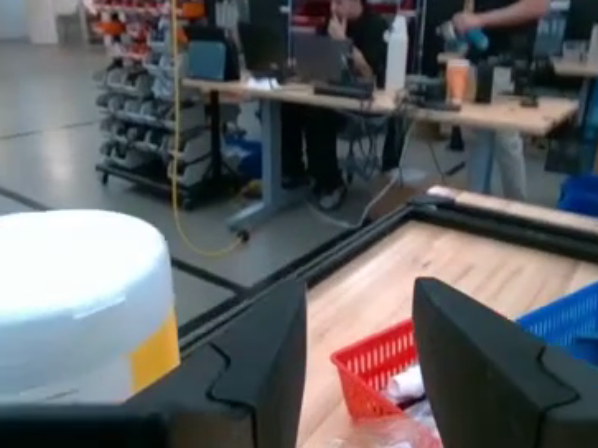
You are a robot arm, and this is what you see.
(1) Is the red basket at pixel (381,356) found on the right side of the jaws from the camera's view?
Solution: Yep
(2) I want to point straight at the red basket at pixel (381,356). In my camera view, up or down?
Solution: Down
